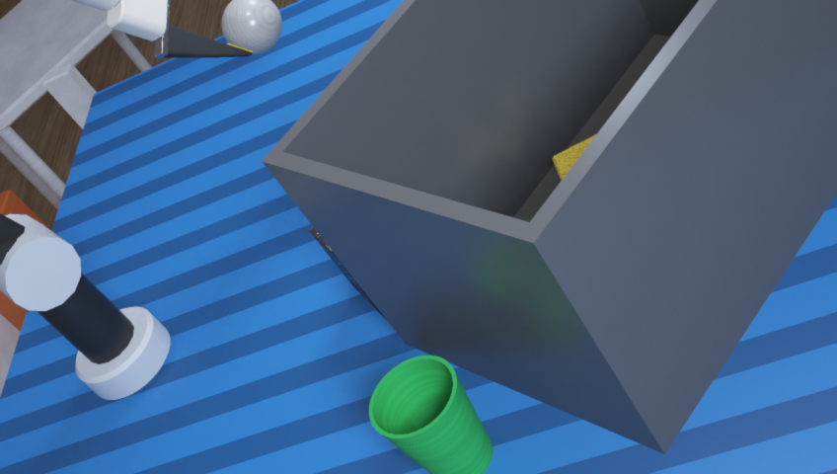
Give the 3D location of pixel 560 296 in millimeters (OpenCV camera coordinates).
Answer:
(82, 35, 705)

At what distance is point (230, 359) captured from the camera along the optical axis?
1083 mm

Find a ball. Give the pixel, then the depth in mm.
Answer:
(252,25), 1095 mm

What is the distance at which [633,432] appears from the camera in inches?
31.89

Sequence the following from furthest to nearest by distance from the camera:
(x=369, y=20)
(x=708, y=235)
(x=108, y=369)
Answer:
(x=369, y=20)
(x=108, y=369)
(x=708, y=235)

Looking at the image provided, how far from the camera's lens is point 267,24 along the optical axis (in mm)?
1101

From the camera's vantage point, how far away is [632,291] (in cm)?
74.1

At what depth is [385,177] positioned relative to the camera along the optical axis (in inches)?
36.19

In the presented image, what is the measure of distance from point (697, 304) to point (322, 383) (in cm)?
34.7

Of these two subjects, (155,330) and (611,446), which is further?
(155,330)

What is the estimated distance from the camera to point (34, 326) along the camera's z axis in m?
1.271

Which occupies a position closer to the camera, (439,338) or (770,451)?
(770,451)

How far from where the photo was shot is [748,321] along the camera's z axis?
0.840 m

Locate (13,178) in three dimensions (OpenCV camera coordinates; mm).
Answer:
(-1088, -158, 3265)

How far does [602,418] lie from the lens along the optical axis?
827 millimetres

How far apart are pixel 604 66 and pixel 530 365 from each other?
34.0cm

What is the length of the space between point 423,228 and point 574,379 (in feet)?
0.483

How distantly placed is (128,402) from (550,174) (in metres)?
0.435
